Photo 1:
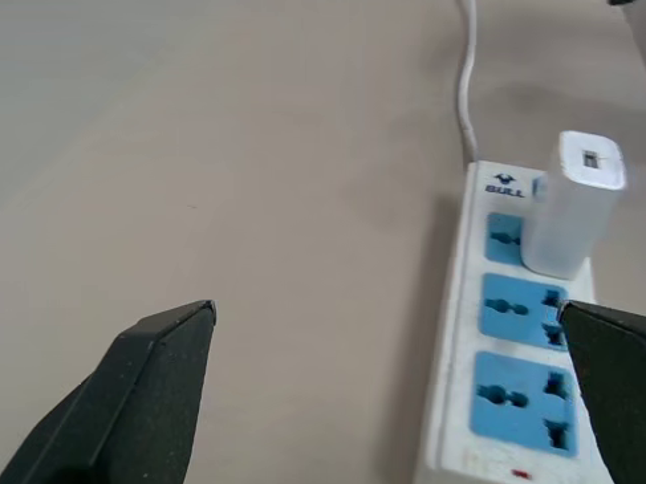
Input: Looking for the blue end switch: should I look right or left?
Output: right
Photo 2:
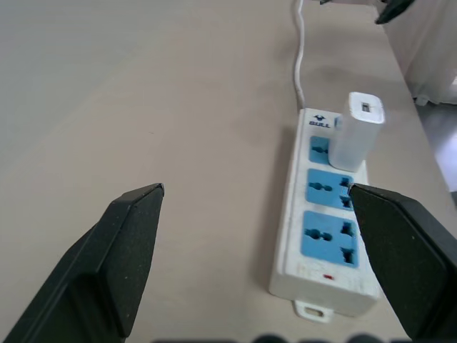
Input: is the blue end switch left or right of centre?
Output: right
